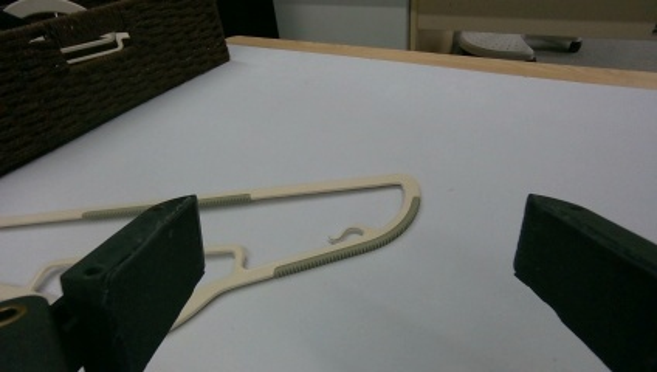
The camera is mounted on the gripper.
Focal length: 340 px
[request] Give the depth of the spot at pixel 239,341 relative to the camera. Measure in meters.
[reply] Estimated at 0.189 m.
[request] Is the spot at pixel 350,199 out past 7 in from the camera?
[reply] Yes
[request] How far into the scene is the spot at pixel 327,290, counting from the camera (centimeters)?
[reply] 20.7 cm or so.
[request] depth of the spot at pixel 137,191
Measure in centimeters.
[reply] 31.0 cm or so.
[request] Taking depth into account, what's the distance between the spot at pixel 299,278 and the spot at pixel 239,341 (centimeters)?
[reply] Somewhere around 5.1 cm.
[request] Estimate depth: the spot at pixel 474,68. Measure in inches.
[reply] Estimated at 17.8 in.
